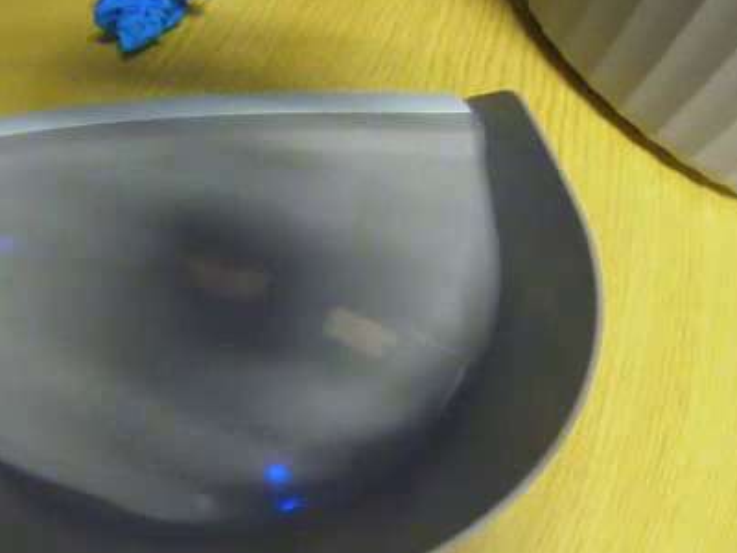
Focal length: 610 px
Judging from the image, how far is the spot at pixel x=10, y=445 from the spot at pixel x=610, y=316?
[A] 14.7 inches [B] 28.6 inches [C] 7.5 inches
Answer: [C]
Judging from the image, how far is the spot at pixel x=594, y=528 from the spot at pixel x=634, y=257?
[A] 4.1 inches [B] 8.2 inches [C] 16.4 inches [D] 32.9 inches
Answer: [A]
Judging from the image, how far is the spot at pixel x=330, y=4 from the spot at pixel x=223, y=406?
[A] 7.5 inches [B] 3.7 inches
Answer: [A]
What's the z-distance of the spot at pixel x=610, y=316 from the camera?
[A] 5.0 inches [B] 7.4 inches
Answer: [B]
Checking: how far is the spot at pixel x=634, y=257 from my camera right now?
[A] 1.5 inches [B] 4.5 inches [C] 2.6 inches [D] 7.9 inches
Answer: [D]
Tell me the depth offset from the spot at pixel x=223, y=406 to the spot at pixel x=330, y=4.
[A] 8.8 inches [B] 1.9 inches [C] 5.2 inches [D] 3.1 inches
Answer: [D]
